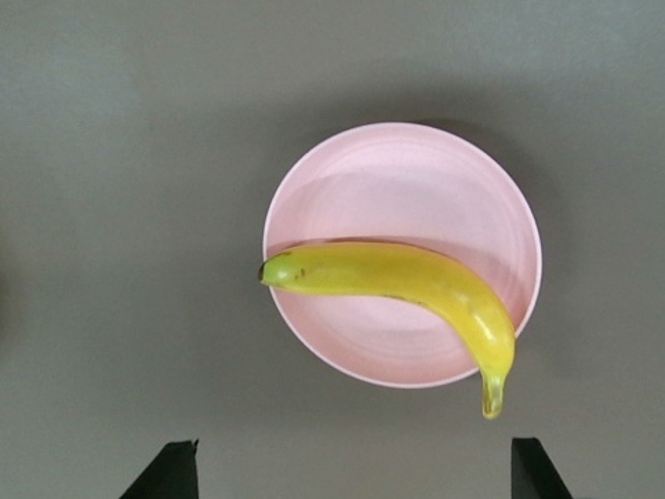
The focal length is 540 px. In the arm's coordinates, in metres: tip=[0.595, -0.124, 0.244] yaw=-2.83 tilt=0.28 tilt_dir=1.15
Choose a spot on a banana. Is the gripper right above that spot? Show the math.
Banana: at (403, 272)
Where the gripper would land: (432, 234)
Offset right in the picture ≈ -0.015 m
Offset up in the picture ≈ -0.018 m
Picture right, in the arm's axes = (cos(yaw), sin(yaw)) = (cos(-2.83), sin(-2.83)) = (-0.952, -0.307)
Picture up, in the arm's axes = (-sin(yaw), cos(yaw)) = (0.307, -0.952)
Move = offset right × picture right + offset up × picture up = -0.015 × (-0.952, -0.307) + (-0.018) × (0.307, -0.952) = (0.009, 0.022) m
New position = tip + move = (0.595, -0.124) + (0.009, 0.022) = (0.604, -0.102) m
Length of the move = √(0.009² + 0.022²) = 0.024 m
Lined up (within 0.02 m)? 0.024 ≥ 0.02, so no
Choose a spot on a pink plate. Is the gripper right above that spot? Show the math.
Pink plate: at (384, 182)
Where the gripper would land: (432, 234)
Offset right in the picture ≈ -0.035 m
Offset up in the picture ≈ 0.036 m
Picture right, in the arm's axes = (cos(yaw), sin(yaw)) = (cos(-2.83), sin(-2.83)) = (-0.952, -0.307)
Picture up, in the arm's axes = (-sin(yaw), cos(yaw)) = (0.307, -0.952)
Move = offset right × picture right + offset up × picture up = -0.035 × (-0.952, -0.307) + 0.036 × (0.307, -0.952) = (0.044, -0.024) m
New position = tip + move = (0.595, -0.124) + (0.044, -0.024) = (0.639, -0.148) m
Length of the move = √(0.044² + (-0.024)²) = 0.050 m
Lined up (within 0.02 m)? 0.050 ≥ 0.02, so no
